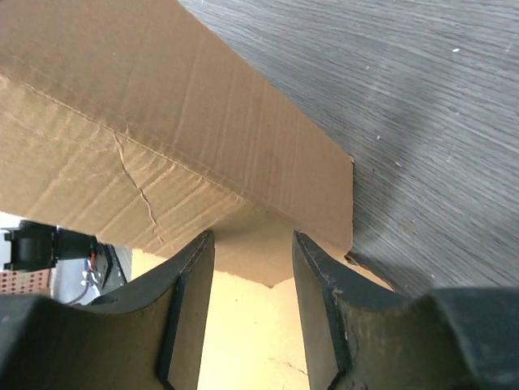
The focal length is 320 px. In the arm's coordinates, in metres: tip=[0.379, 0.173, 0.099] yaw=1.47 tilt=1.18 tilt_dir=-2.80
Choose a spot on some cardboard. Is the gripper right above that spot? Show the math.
Cardboard: pixel (144, 138)
Spot straight below the gripper: (250, 236)
Offset right in the image ~ 0.015 m (as if seen from straight overhead; perspective puts the point's pixel left of the landing spot)
Offset up in the image ~ 0.030 m
Image right, in the arm's axes = (cos(yaw), sin(yaw)) = (cos(1.47), sin(1.47)) = (0.101, 0.995)
Image up, in the arm's axes = (-sin(yaw), cos(yaw)) = (-0.995, 0.101)
Move = offset right * image right + offset up * image up = 0.015 * (0.101, 0.995) + 0.030 * (-0.995, 0.101) = (-0.028, 0.018) m
New position = tip + move = (0.379, 0.173) + (-0.028, 0.018) = (0.351, 0.191) m
Length of the move = sqrt((-0.028)**2 + 0.018**2) = 0.033 m
Lined up (within 0.02 m)? 0.033 >= 0.02, so no
